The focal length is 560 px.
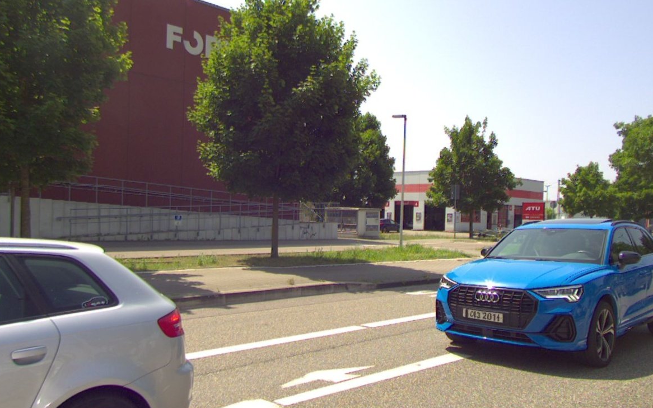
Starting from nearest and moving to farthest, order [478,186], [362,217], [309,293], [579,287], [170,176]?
[579,287]
[309,293]
[170,176]
[362,217]
[478,186]

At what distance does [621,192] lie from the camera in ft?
186

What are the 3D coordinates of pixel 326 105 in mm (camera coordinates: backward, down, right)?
(-15880, -2674, -27)

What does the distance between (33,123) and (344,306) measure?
710 centimetres

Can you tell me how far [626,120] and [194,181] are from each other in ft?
96.9

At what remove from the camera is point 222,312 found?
9449 millimetres

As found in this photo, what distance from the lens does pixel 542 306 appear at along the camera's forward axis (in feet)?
19.6

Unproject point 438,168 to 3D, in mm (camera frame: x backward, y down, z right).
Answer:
(-40983, -2407, 7956)

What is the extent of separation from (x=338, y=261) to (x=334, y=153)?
349cm

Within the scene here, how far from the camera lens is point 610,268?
21.5ft

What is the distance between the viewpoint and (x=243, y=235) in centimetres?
2693

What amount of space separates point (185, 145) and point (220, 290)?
1887cm

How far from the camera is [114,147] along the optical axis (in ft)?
83.8

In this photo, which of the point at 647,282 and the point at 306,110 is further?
the point at 306,110

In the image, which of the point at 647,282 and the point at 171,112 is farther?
the point at 171,112

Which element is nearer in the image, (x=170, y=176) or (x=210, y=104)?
(x=210, y=104)

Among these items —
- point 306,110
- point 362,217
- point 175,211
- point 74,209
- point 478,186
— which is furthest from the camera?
point 478,186

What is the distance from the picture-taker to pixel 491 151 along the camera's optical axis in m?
42.3

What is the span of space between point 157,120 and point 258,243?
27.5 feet

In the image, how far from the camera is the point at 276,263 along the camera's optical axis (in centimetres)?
1635

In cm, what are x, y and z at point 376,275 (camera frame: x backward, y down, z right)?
(-1481, 183, 131)

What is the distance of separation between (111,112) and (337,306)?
758 inches

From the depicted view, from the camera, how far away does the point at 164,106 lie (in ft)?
89.9
